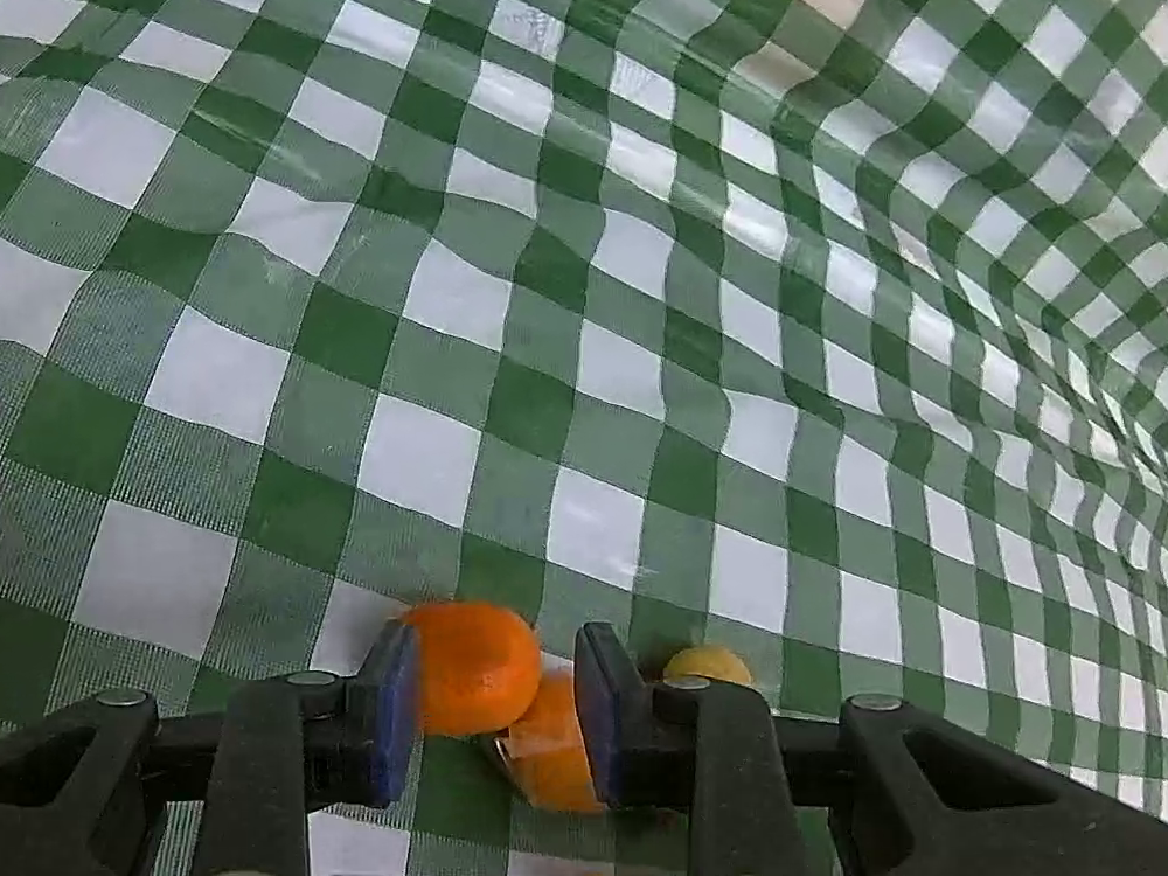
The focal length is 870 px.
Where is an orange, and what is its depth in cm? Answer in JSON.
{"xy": [479, 655], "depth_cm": 19.4}
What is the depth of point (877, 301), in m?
0.40
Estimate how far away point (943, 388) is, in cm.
40.0
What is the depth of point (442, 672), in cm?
19.1
